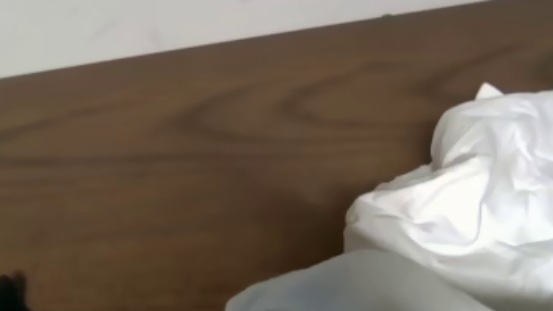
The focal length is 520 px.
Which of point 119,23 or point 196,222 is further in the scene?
point 119,23

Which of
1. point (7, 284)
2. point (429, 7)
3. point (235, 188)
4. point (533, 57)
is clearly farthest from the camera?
point (429, 7)

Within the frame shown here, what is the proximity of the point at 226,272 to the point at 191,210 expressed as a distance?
0.059 m

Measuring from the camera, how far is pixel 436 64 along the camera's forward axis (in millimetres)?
453

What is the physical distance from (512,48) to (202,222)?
11.87 inches

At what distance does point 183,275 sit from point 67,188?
13.1 cm

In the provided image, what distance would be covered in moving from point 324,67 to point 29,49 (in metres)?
0.279

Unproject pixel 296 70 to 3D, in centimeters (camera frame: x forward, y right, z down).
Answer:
(46.2, 1.6, -7.5)

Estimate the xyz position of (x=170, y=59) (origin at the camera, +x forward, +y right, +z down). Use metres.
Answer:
(0.488, -0.102, -0.092)

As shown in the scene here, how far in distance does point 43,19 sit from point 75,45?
3.7 cm

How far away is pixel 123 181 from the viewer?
39.6 centimetres

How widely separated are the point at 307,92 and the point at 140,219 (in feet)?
0.577

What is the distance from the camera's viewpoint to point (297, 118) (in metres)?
0.424

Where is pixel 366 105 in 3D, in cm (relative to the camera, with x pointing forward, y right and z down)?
(42.8, 7.1, -4.0)

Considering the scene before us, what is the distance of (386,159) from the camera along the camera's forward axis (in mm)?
390

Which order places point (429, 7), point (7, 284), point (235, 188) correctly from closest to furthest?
point (7, 284), point (235, 188), point (429, 7)

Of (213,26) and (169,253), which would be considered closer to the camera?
(169,253)

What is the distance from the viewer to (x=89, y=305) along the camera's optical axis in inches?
12.95

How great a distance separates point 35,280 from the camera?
34.3 centimetres

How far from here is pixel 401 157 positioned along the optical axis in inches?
15.37

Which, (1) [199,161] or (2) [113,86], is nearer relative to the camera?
(1) [199,161]

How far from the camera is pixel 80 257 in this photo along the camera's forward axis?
1.158 ft

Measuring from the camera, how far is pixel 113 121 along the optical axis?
44.1cm
